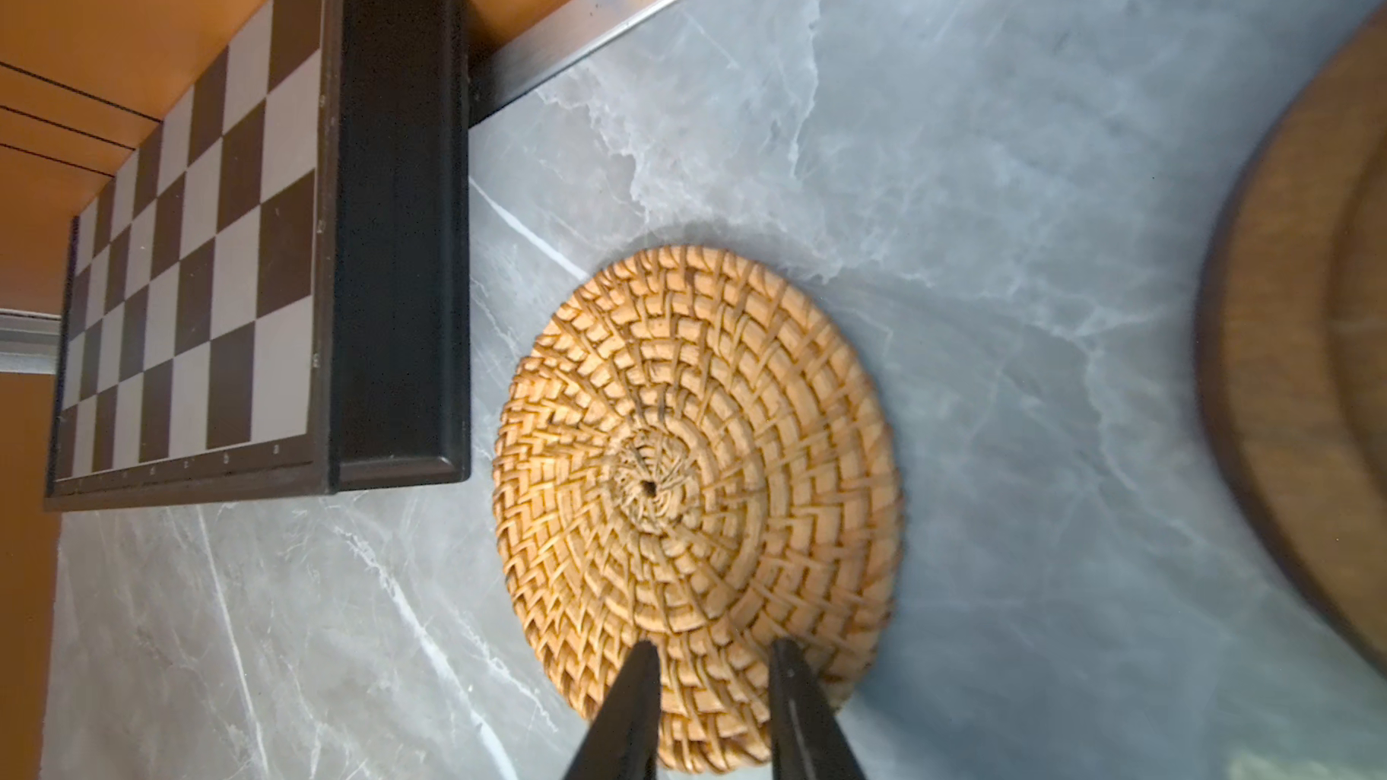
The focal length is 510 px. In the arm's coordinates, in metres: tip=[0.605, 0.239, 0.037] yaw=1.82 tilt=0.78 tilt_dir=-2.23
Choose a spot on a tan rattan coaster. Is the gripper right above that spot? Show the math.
Tan rattan coaster: at (694, 500)
Where the gripper would land: (736, 645)
Error right in the image: about -0.010 m
Error up in the image: about 0.026 m
Image right, in the arm's axes = (cos(yaw), sin(yaw)) = (cos(1.82), sin(1.82)) = (-0.247, 0.969)
Image up, in the arm's axes = (-sin(yaw), cos(yaw)) = (-0.969, -0.247)
Move = error right * image right + error up * image up = -0.010 * (-0.247, 0.969) + 0.026 * (-0.969, -0.247) = (-0.023, -0.016) m
Goal = tip + move = (0.605, 0.239) + (-0.023, -0.016) = (0.582, 0.223) m
Length of the move = sqrt((-0.023)^2 + (-0.016)^2) = 0.028 m
Lined up (within 0.02 m)? 0.028 >= 0.02, so no
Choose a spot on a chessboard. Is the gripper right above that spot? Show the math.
Chessboard: at (188, 287)
Where the gripper would land: (736, 645)
Error right in the image: about -0.210 m
Error up in the image: about 0.093 m
Image right, in the arm's axes = (cos(yaw), sin(yaw)) = (cos(1.82), sin(1.82)) = (-0.247, 0.969)
Image up, in the arm's axes = (-sin(yaw), cos(yaw)) = (-0.969, -0.247)
Move = error right * image right + error up * image up = -0.210 * (-0.247, 0.969) + 0.093 * (-0.969, -0.247) = (-0.038, -0.226) m
Goal = tip + move = (0.605, 0.239) + (-0.038, -0.226) = (0.567, 0.013) m
Length of the move = sqrt((-0.038)^2 + (-0.226)^2) = 0.229 m
Lined up (within 0.02 m)? 0.229 >= 0.02, so no
